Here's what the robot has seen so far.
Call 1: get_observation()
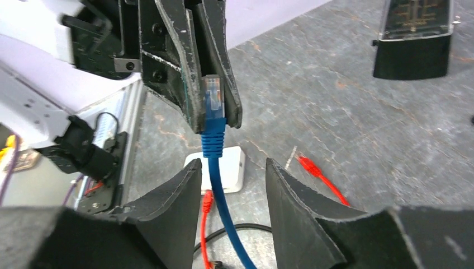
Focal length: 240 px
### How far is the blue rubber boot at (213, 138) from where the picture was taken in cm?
It's 13cm away.

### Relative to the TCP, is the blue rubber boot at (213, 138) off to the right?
no

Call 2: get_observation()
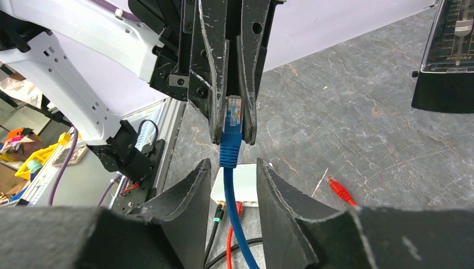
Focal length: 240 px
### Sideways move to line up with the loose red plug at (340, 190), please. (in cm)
For the loose red plug at (340, 190): 15cm right.

